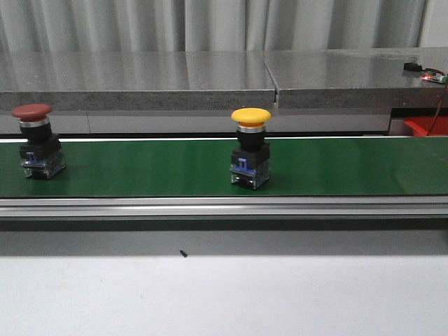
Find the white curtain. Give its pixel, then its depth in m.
(26, 26), 1.271 m
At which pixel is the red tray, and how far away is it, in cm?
(420, 124), 66.1 cm
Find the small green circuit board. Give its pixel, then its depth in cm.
(429, 73), 66.1 cm
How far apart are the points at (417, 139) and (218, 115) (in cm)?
35.7
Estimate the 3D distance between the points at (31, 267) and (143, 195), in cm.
13.6
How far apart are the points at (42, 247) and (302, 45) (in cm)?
113.0
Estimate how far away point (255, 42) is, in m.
1.200
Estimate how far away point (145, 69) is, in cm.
128.4
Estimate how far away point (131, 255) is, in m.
0.363
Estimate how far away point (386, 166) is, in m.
0.388
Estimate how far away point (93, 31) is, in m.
1.244
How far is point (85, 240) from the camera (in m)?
0.388
